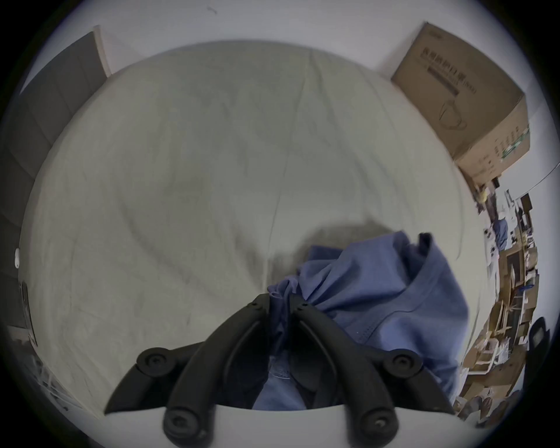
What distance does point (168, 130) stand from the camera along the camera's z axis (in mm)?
170

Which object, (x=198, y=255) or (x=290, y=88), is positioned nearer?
(x=198, y=255)

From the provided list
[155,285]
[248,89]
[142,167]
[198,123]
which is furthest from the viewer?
[248,89]

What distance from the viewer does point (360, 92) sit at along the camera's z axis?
0.987 feet

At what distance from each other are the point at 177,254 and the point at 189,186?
0.227 feet

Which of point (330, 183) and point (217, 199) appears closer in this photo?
point (217, 199)

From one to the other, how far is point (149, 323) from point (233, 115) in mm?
267

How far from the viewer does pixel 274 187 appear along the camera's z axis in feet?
0.55

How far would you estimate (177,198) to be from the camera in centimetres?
14.6

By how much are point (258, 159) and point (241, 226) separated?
0.259 ft

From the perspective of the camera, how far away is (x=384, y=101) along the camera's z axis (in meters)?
0.32

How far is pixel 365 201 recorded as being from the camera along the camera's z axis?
7.22 inches

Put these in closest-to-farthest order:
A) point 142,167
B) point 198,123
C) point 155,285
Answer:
point 155,285
point 142,167
point 198,123

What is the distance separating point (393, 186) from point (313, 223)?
0.490ft

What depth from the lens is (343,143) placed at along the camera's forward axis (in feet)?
0.69

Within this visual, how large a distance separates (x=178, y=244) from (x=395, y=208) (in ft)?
0.86

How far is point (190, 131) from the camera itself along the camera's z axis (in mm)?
174

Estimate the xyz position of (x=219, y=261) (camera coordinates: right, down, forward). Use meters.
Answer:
(-0.054, 0.032, 0.137)

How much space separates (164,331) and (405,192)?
1.138ft

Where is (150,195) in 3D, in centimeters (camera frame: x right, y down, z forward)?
(-14.0, -3.2, 14.2)

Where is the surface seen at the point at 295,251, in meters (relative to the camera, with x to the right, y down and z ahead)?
(0.014, 0.024, 0.151)

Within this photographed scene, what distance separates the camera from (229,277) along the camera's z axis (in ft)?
0.44

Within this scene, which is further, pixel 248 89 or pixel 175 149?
pixel 248 89
